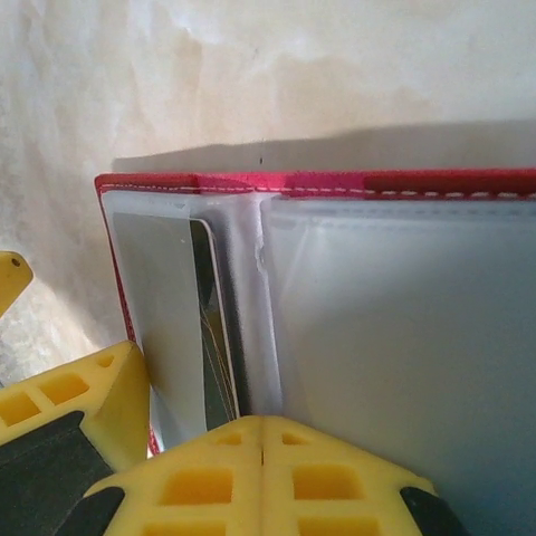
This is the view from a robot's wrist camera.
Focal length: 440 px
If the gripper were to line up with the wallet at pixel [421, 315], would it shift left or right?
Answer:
right
